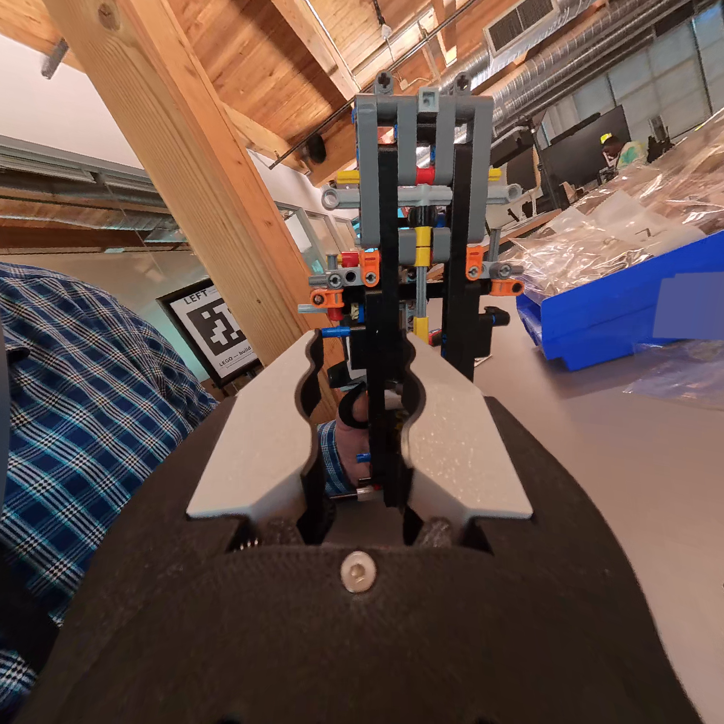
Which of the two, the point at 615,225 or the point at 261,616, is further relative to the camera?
the point at 615,225

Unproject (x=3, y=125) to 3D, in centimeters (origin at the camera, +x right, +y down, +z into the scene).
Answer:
(-181.5, -120.0, 153.8)

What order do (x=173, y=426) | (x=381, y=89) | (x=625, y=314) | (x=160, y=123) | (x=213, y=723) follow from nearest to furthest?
(x=213, y=723) → (x=381, y=89) → (x=173, y=426) → (x=625, y=314) → (x=160, y=123)

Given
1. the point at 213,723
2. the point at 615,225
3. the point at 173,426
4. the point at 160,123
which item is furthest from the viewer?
the point at 160,123

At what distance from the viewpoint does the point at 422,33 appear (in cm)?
348.6

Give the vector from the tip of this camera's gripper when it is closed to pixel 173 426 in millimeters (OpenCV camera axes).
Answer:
(-181, 77, 139)

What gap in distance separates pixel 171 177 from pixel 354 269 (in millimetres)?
769

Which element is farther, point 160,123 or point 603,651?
point 160,123

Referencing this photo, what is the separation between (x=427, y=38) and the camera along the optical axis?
320.5 centimetres

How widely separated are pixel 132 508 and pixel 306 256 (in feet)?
16.18

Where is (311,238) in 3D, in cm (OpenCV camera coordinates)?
(-74.8, -182.2, 448.2)

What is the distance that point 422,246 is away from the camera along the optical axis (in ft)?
0.44

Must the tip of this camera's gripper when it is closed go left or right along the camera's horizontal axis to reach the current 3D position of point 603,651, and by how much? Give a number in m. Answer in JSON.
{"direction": "right", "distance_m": 0.033}

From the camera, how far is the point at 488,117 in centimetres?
12.2

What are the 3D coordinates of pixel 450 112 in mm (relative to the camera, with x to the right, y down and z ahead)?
(34, -97, 118)

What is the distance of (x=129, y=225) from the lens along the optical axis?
2.89 m

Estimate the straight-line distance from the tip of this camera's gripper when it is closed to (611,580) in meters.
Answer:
0.12

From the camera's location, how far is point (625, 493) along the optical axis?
21.2cm

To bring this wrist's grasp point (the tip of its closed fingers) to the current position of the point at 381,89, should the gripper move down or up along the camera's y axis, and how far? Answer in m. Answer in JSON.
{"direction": "up", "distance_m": 0.088}

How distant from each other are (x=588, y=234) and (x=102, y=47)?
0.96 metres

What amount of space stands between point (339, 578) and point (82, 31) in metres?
1.06

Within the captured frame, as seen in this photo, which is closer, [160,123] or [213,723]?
[213,723]

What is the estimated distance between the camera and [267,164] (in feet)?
12.95

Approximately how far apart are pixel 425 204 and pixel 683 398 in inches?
11.70

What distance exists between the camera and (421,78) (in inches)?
167.19

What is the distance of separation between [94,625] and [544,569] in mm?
73

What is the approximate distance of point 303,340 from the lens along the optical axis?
12.0 centimetres
